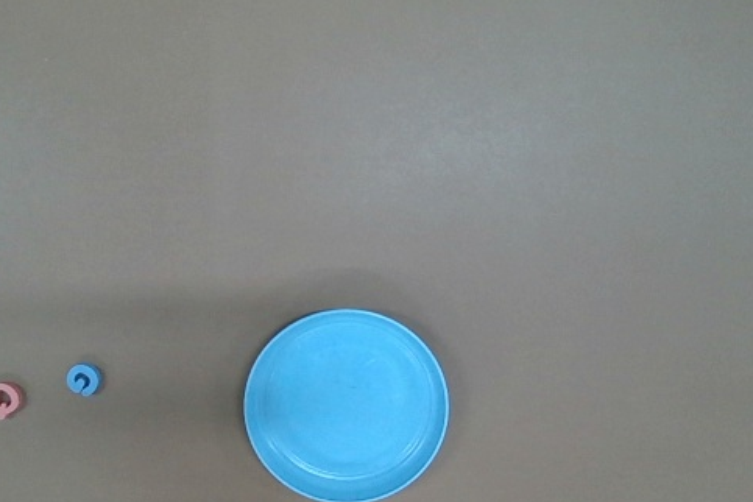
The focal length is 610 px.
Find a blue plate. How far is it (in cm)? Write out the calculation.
Location: (345, 404)
Opposite edges: (243, 406), (449, 406)
Size in the image = 449 − 243 = 206 px
Physical size ≈ 19.9 cm
Distance from the camera = focal length × physical size / size in the image = 610 × 19.9 / 206 = 58.9 cm
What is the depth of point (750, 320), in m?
0.583
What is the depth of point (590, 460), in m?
0.615
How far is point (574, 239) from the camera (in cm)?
57.0
